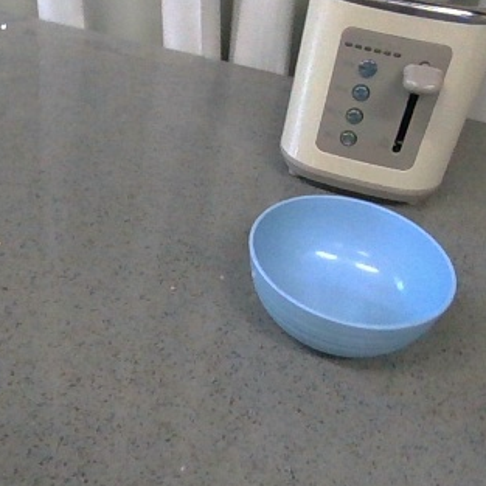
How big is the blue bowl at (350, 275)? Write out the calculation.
True size ≈ 13.5 cm
Edge pixels: (253, 276), (455, 276)
Size in the image = 455 − 253 = 202 px
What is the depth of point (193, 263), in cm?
48.7
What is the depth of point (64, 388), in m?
0.374
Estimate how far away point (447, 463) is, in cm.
35.6
